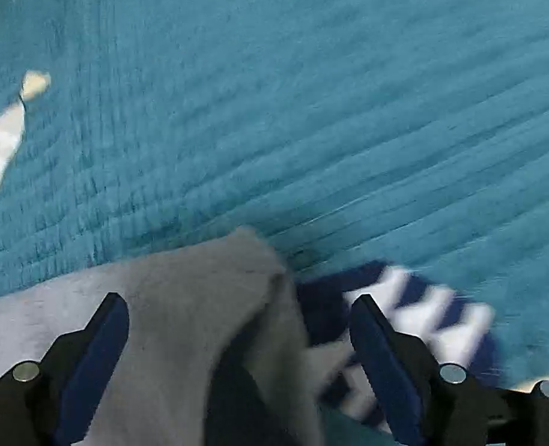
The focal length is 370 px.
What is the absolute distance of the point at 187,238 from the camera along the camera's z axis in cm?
16.7

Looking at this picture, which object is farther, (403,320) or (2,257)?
(2,257)

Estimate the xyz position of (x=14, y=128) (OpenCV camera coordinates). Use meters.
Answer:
(-0.193, -0.069, 0.219)

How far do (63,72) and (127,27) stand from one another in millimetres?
58

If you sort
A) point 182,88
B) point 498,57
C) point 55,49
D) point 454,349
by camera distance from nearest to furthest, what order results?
point 454,349 < point 498,57 < point 182,88 < point 55,49

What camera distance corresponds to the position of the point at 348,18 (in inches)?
6.92

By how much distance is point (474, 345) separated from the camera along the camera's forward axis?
0.124m

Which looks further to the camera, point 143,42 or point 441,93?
point 143,42

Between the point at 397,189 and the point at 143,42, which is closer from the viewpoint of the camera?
the point at 397,189

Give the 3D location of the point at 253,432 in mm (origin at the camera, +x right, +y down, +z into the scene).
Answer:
(-6, 86, 134)

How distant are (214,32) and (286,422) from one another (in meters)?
0.208

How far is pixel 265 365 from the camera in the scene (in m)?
0.140

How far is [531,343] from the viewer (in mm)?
119

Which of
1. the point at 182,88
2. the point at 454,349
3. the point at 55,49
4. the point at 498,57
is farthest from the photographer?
the point at 55,49

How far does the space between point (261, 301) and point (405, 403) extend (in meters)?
0.081

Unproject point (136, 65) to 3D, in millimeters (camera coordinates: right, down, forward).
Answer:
(-85, -98, 203)

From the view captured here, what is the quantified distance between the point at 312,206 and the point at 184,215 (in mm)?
60

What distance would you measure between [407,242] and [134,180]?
13.6 centimetres

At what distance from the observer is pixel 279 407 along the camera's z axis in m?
0.135

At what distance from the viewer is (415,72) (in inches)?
6.18

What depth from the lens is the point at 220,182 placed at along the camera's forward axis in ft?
0.553

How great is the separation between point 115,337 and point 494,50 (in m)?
0.207

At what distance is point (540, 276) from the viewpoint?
0.124 m
